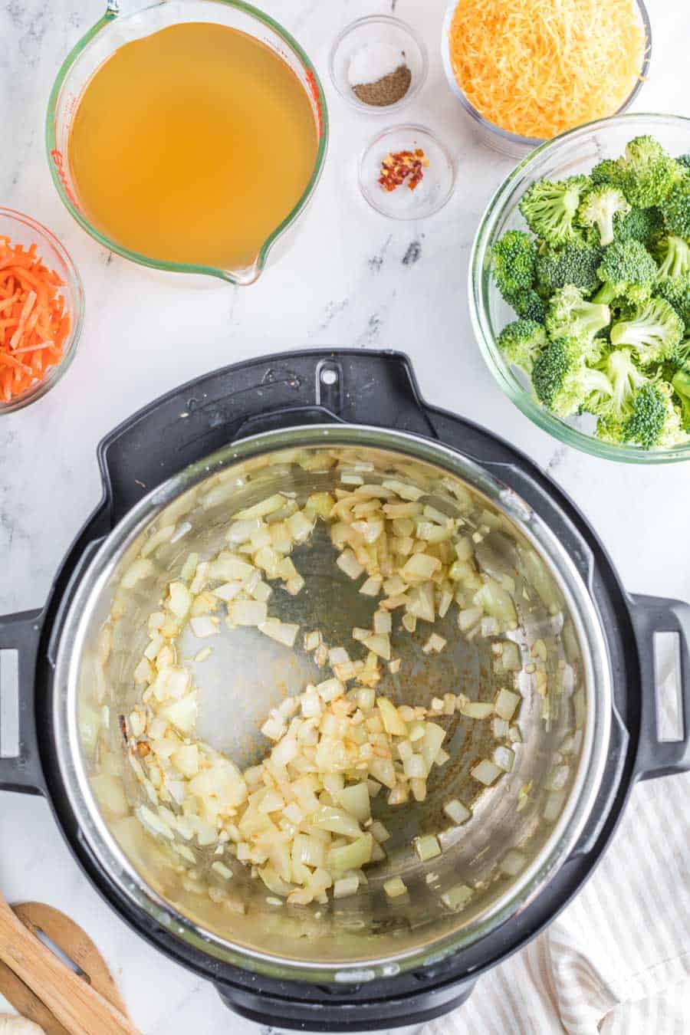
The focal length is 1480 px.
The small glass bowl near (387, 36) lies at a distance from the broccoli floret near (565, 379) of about 8.8 inches.
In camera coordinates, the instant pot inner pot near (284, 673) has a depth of 29.8 inches.
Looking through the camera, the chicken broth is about 28.5 inches away.
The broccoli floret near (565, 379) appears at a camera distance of 26.5 inches.
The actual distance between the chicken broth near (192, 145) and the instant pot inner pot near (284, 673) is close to 10.5 inches.
